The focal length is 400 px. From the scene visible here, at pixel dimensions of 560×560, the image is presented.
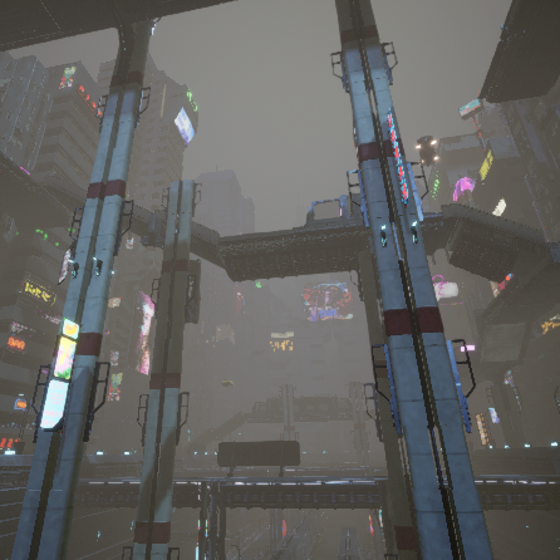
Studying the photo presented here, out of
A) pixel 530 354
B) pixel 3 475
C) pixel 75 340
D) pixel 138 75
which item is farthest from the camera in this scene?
pixel 530 354

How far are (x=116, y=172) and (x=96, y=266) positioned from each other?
6025mm

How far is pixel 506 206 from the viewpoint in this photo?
58.8 m

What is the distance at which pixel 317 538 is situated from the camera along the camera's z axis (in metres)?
67.3

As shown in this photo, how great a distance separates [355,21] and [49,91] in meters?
49.3

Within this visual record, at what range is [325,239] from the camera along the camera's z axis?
32.8 m

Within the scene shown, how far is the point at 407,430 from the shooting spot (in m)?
15.5

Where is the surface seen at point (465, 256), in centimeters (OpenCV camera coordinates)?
(1422, -194, 3183)

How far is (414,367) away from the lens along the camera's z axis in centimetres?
1624

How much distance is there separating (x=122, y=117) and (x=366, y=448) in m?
75.3

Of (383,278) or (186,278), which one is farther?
(186,278)

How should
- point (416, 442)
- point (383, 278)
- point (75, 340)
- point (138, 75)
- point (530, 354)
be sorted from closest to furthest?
point (416, 442), point (383, 278), point (75, 340), point (138, 75), point (530, 354)

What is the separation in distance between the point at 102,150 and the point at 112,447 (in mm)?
53126

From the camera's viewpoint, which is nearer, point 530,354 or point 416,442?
point 416,442

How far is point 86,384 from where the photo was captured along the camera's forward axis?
18.1 meters

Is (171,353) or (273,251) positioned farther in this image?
(273,251)

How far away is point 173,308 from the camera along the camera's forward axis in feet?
101

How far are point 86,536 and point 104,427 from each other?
2810 centimetres

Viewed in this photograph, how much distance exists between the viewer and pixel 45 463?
17.0 metres

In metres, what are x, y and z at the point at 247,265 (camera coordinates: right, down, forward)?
(-2.82, -1.35, 34.00)

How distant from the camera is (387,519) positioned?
30.1 metres

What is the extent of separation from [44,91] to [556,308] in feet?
241

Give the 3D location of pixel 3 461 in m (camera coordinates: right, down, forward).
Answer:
(-20.26, 13.12, 29.09)
